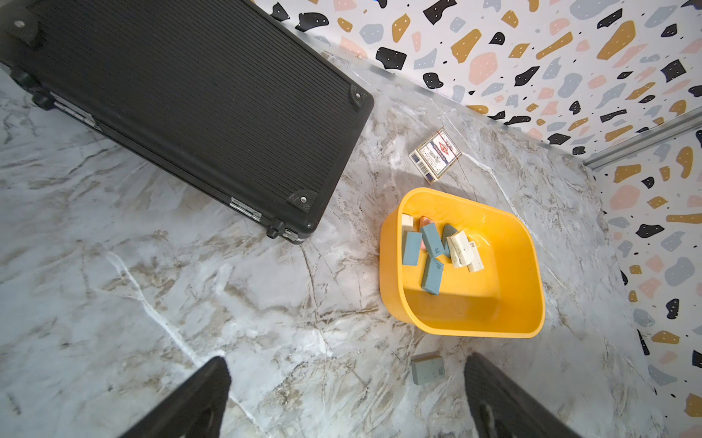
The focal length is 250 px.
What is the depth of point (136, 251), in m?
0.233
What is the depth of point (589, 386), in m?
0.436
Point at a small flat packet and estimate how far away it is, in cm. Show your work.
Location: (434, 154)
Opposite edges: (424, 141), (447, 169)
Span in the image = √((447 − 424)² + (169 − 141)²) = 36 px
Physical span ≈ 5.7 cm
Distance = focal length × physical span / span in the image = 250 × 5.7 / 36 = 39.6 cm
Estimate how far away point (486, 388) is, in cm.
7.9
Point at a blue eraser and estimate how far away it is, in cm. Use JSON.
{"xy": [431, 237], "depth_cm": 34.6}
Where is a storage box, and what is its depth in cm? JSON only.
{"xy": [524, 265], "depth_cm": 37.2}
